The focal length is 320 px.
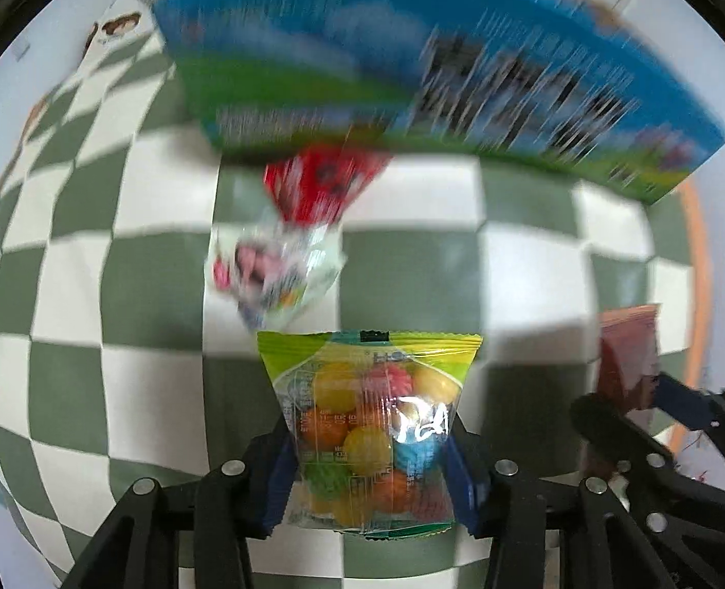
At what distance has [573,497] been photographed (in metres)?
0.058

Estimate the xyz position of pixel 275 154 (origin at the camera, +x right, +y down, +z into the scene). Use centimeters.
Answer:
(-5.6, -9.1, 18.6)

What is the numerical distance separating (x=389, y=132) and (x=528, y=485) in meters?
0.185

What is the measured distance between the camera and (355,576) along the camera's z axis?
0.494 feet

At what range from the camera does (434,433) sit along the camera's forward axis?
9.4 cm

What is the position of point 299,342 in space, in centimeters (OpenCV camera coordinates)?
(-2.1, 1.6, 10.4)

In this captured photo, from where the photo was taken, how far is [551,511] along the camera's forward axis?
0.183 ft

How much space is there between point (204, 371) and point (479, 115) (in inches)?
8.35

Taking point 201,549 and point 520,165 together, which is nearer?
point 201,549

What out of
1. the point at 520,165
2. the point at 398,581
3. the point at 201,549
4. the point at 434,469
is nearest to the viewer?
the point at 201,549

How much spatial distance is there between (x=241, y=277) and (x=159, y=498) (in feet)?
0.426

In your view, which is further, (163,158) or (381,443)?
(163,158)

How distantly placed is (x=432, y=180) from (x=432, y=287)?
7.2 centimetres

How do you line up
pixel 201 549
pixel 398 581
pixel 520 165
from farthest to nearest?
pixel 520 165
pixel 398 581
pixel 201 549

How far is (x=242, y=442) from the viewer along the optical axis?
159 millimetres

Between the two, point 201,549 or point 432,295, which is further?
point 432,295

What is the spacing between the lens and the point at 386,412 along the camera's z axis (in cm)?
9.4

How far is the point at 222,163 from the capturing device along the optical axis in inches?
7.19

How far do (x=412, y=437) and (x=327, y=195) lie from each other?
5.66 inches

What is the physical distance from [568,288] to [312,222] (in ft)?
0.598

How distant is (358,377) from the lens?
0.098 m

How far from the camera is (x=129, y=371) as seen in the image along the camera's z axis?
153mm

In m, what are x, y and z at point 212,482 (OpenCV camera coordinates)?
(-0.041, 0.050, 0.068)
